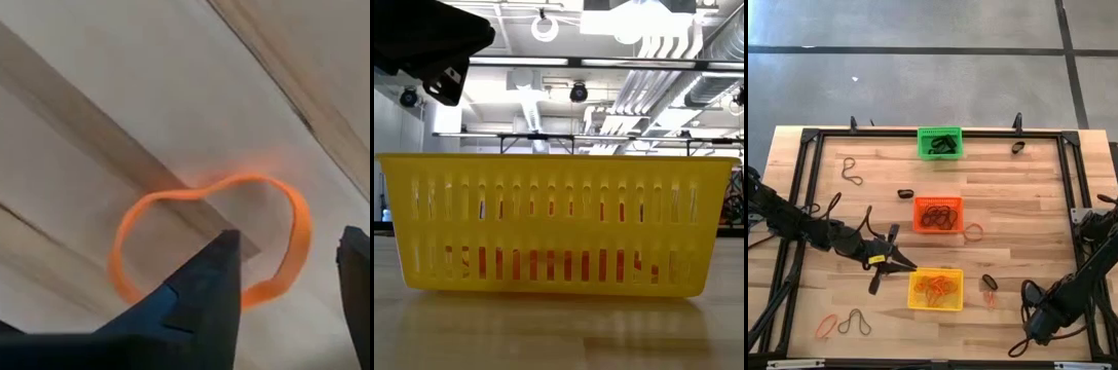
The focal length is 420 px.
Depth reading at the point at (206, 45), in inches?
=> The camera is 3.5 in from the point at (206, 45).
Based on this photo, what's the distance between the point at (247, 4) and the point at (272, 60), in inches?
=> That's roughly 0.5 in.
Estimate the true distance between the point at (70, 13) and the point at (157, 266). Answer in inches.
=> Just about 3.1 in.
